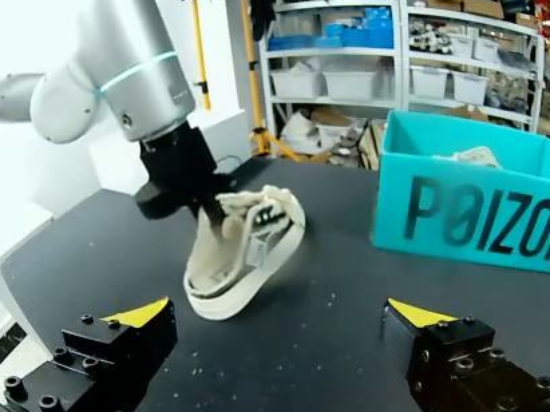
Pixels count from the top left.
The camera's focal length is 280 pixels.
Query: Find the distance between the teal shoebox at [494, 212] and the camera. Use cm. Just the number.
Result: 30.3
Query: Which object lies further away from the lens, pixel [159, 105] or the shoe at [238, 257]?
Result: shoe at [238, 257]
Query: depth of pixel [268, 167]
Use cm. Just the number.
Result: 72.7
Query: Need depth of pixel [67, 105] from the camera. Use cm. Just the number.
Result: 24.9
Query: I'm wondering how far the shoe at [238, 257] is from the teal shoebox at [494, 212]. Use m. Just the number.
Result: 0.355
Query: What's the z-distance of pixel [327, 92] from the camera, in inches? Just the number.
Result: 89.9
